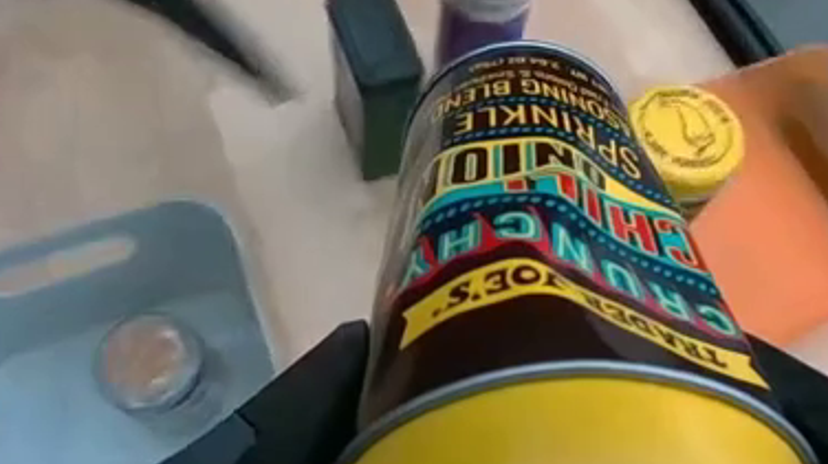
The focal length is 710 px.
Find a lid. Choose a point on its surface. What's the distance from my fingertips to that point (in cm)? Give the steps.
Where the fingertips would meet: at (541, 348), depth ≈ 10.9 cm
Lid: at (685, 124), depth ≈ 27.6 cm
Forward = object depth − fingertip depth = 27.6 − 10.9 = 16.7 cm
Right of the fingertips ≈ 7.2 cm
Down from the fingertips ≈ -5.8 cm
Straight-line distance = √(forward² + right² + down²) = √(16.7² + 7.2² + (-5.8)²) = 19.1 cm
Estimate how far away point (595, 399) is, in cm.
5.6
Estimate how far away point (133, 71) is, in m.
0.390
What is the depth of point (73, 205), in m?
0.352
